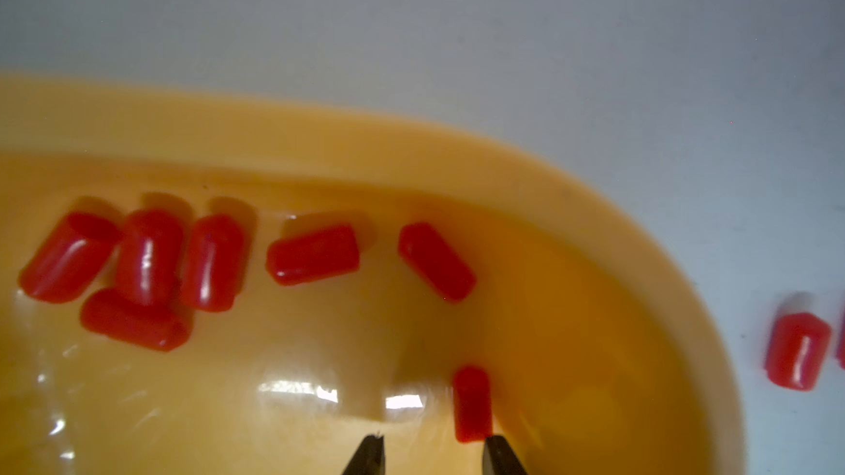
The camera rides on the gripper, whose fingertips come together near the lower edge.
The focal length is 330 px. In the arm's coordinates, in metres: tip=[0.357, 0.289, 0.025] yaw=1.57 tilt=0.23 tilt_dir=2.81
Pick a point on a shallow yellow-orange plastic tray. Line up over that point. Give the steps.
Shallow yellow-orange plastic tray: at (179, 454)
Going straight down, the gripper lands at: (424, 416)
Gap right in the image ≈ -0.080 m
Gap up in the image ≈ -0.010 m
Image right, in the arm's axes = (cos(yaw), sin(yaw)) = (cos(1.57), sin(1.57)) = (0.001, 1.000)
Image up, in the arm's axes = (-sin(yaw), cos(yaw)) = (-1.000, 0.001)
Move = gap right × image right + gap up × image up = -0.080 × (0.001, 1.000) + (-0.010) × (-1.000, 0.001) = (0.010, -0.080) m
Goal = tip + move = (0.357, 0.289) + (0.010, -0.080) = (0.367, 0.209) m
Length of the move = √(0.010² + (-0.080)²) = 0.081 m
Lined up before the move (within 0.02 m)? 0.081 ≥ 0.02, so no
